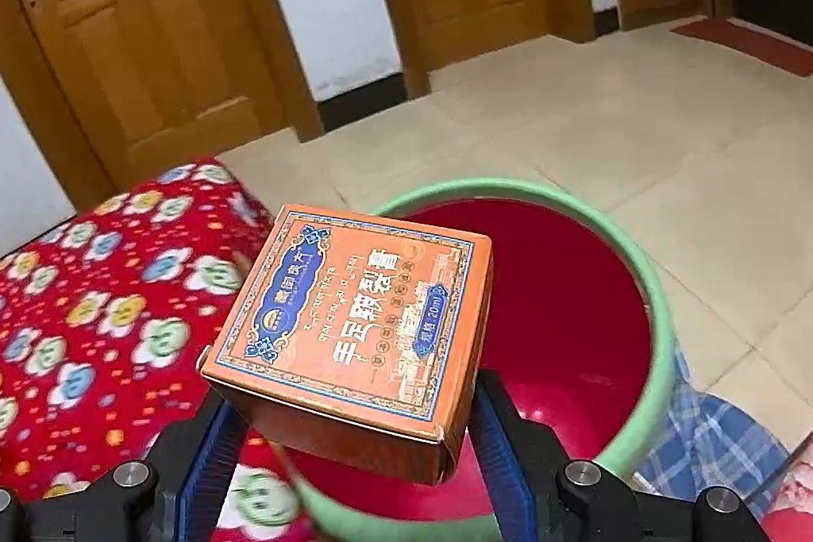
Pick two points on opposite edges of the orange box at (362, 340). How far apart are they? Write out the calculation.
Real size ≈ 4.8 cm
Edges: (230, 314), (477, 364)
Size in the image = sqrt((477 - 230)^2 + (364 - 314)^2) = 252 px
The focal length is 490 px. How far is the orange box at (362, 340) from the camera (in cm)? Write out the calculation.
Distance = focal length * real size / size in the image = 490 * 4.8 / 252 = 9.3 cm
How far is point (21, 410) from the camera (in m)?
0.260
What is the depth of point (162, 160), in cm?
185.8
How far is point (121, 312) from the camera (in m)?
0.304
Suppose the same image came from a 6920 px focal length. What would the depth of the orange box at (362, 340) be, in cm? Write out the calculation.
Distance = focal length * real size / size in the image = 6920 * 4.8 / 252 = 131.8 cm
